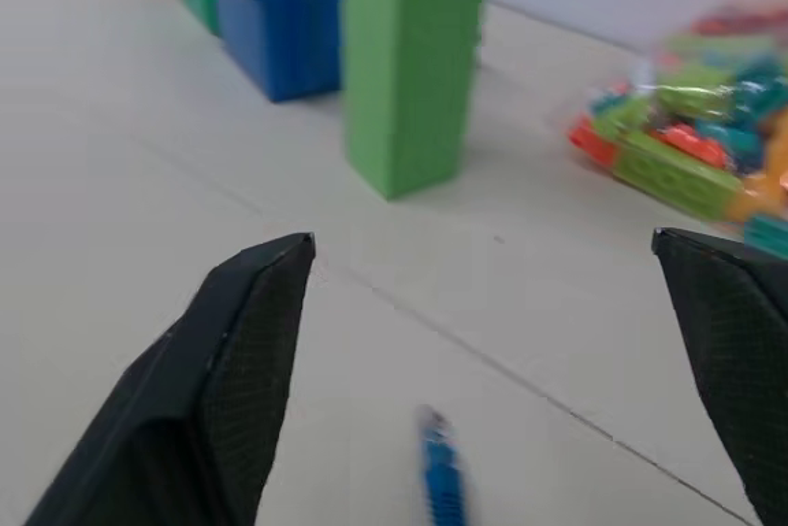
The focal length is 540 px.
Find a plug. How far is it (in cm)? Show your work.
Position in the image: (441, 484)
Edge pixels: (423, 469), (460, 465)
Size in pixels = √((460 - 423)² + (469 - 465)²) = 37 px
Real size ≈ 1.3 cm
Depth = focal length × real size / size in pixels = 540 × 1.3 / 37 = 19.0 cm
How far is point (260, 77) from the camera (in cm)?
37.6
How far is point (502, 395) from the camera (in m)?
0.216
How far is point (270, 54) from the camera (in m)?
0.350
